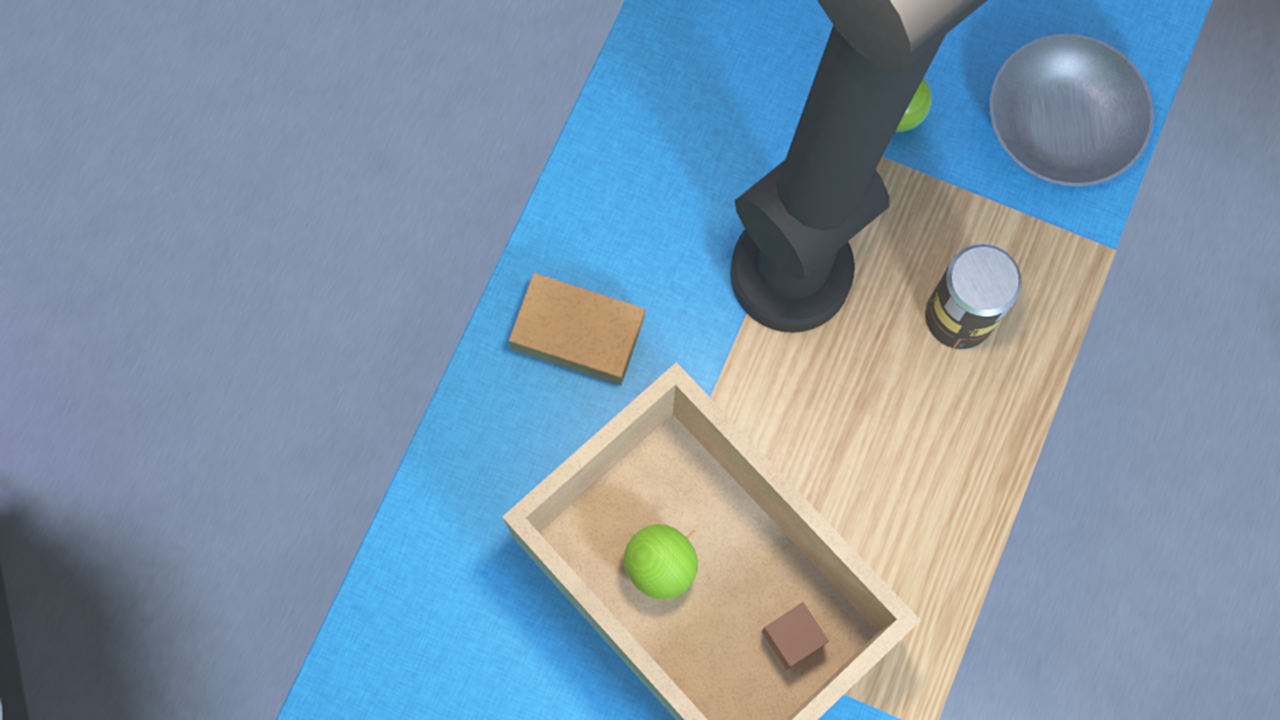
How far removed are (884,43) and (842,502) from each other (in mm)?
667

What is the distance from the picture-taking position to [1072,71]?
162.2 centimetres

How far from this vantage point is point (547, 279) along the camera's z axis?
154.5 centimetres

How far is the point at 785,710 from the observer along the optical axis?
4.840ft

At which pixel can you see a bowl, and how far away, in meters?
(1071,110), 1.620 meters

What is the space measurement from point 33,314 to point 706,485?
4.336 feet

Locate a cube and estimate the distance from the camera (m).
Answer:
(794,635), 1.451 m

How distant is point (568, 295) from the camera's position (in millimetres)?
1541

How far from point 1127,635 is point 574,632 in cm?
111.0

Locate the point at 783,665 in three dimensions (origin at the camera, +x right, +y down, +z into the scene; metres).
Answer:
(0.128, 0.273, 1.484)

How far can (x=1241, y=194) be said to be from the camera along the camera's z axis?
2.478 m

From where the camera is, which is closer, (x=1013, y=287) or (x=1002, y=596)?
(x=1013, y=287)

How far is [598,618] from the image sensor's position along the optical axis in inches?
54.30

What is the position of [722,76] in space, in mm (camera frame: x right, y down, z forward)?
(81, -279, 1633)

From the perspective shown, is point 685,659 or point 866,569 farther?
point 685,659

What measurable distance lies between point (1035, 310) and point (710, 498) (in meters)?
0.359

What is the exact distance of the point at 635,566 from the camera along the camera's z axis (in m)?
1.450

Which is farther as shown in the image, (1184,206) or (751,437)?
(1184,206)

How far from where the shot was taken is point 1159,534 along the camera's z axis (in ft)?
7.707
